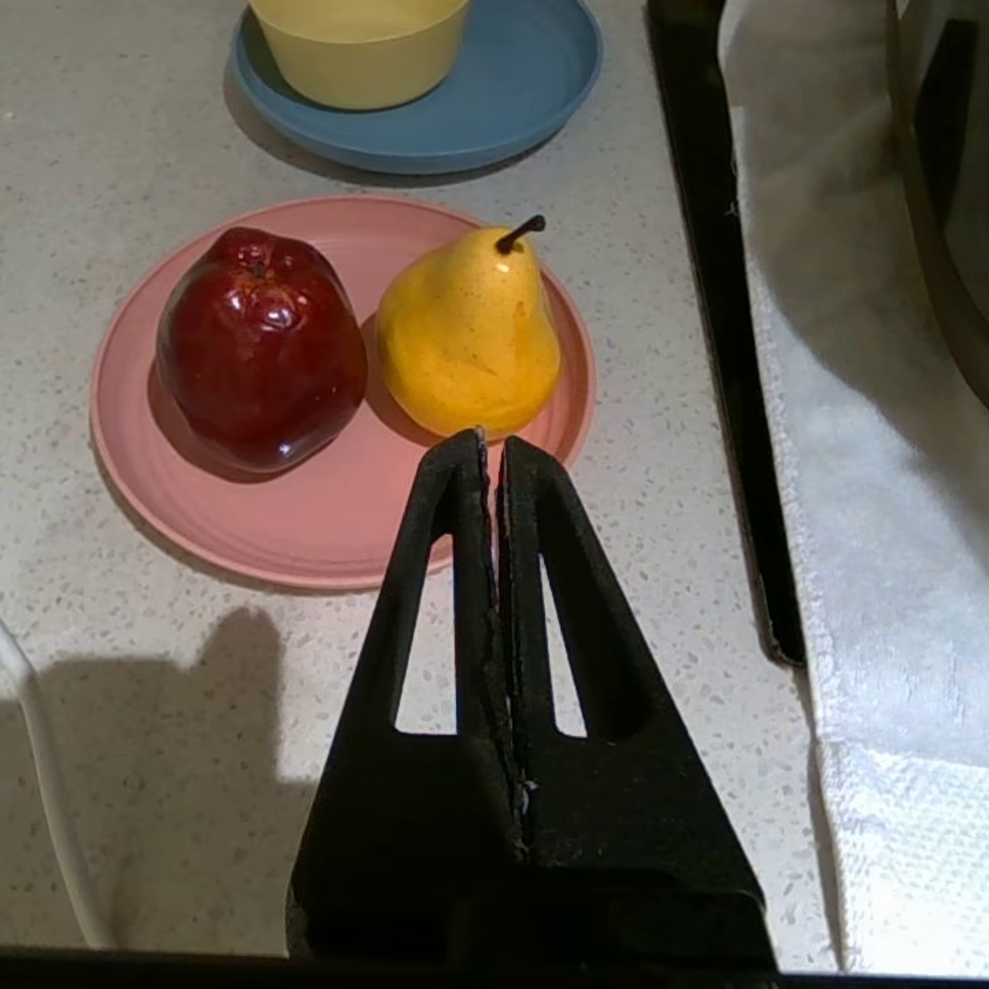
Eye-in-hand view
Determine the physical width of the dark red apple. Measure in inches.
2.6 inches

